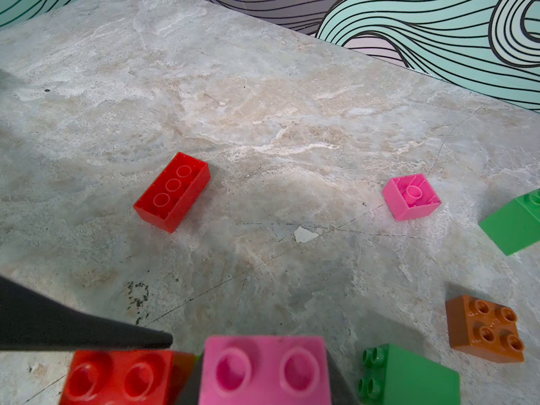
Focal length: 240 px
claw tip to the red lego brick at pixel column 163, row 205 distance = 14.0 cm
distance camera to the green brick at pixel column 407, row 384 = 13.2 cm
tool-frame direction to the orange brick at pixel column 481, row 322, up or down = down
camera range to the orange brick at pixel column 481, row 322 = 16.3 cm
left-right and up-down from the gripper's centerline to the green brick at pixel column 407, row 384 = right 8.0 cm, down 4.9 cm
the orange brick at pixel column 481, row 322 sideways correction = right 14.9 cm
